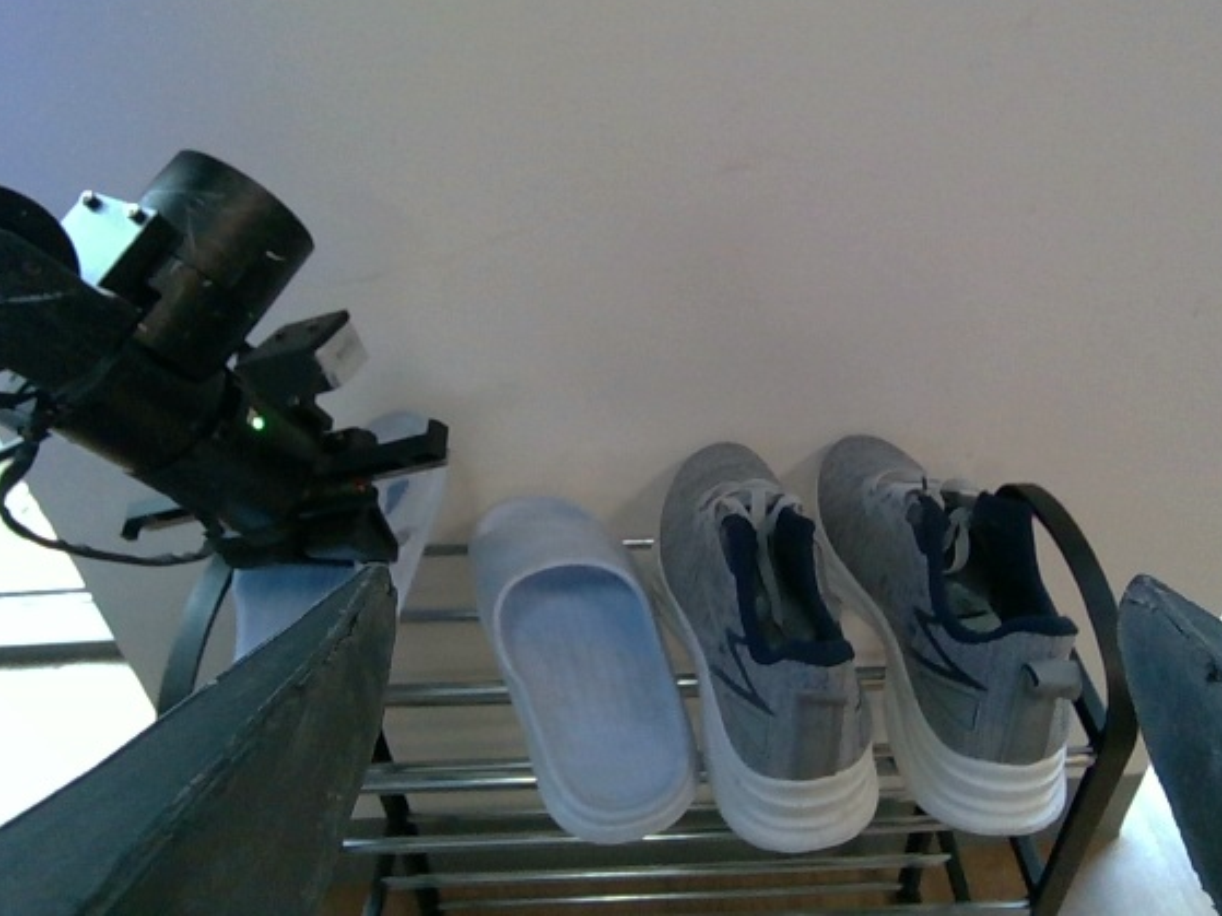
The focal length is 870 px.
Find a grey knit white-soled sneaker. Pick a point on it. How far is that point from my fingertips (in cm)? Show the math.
Where the fingertips would meet: pixel (755, 597), depth ≈ 10.0 cm
Grey knit white-soled sneaker: pixel (980, 670), depth ≈ 38.9 cm
Ahead = object depth - fingertip depth = 38.9 - 10.0 = 28.9 cm
Right of the fingertips ≈ 12.4 cm
Down from the fingertips ≈ 9.8 cm
Total distance = sqrt(ahead^2 + right^2 + down^2) = sqrt(28.9^2 + 12.4^2 + 9.8^2) = 32.9 cm
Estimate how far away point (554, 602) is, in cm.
53.6
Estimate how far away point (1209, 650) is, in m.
0.084
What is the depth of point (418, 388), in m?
0.579
